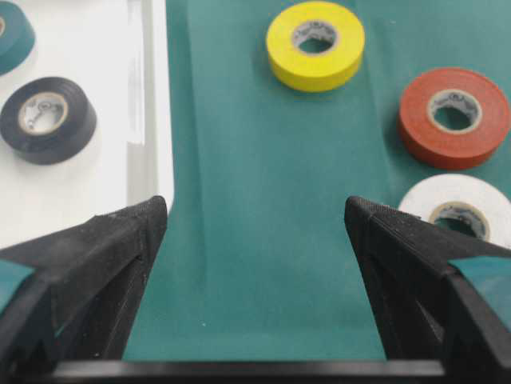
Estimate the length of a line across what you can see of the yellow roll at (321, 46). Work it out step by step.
Actual span: about 7.3 cm
Opposite edges: (267, 46), (363, 46)
Span in pixels = 363 - 267 = 96 px
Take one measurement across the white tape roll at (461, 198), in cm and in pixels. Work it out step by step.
Actual span: about 2.9 cm
Opposite edges: (457, 219), (471, 177)
Span in pixels = sqrt((471 - 457)^2 + (219 - 177)^2) = 44 px
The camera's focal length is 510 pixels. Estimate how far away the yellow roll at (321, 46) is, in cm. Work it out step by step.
Depth = focal length * actual span / span in pixels = 510 * 7.3 / 96 = 38.8 cm
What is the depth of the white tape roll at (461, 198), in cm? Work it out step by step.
Depth = focal length * actual span / span in pixels = 510 * 2.9 / 44 = 33.6 cm
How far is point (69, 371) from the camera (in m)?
0.083
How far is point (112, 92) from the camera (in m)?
0.405
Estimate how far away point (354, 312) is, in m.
0.315
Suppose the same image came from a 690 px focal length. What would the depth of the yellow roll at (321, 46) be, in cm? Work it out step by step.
Depth = focal length * actual span / span in pixels = 690 * 7.3 / 96 = 52.5 cm
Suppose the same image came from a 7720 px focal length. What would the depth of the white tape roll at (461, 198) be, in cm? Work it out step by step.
Depth = focal length * actual span / span in pixels = 7720 * 2.9 / 44 = 508.8 cm
